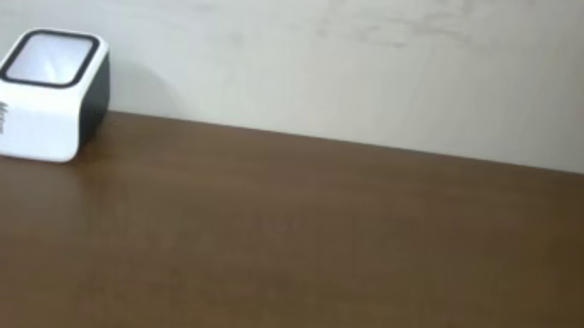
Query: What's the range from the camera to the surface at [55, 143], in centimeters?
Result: 50.1
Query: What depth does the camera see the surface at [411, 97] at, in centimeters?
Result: 60.4
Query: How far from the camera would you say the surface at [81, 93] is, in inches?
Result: 19.8
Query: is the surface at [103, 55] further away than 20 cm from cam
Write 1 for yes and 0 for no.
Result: 1
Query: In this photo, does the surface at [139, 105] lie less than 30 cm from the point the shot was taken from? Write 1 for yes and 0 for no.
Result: 0
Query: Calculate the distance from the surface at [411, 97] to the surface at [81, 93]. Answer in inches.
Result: 13.1
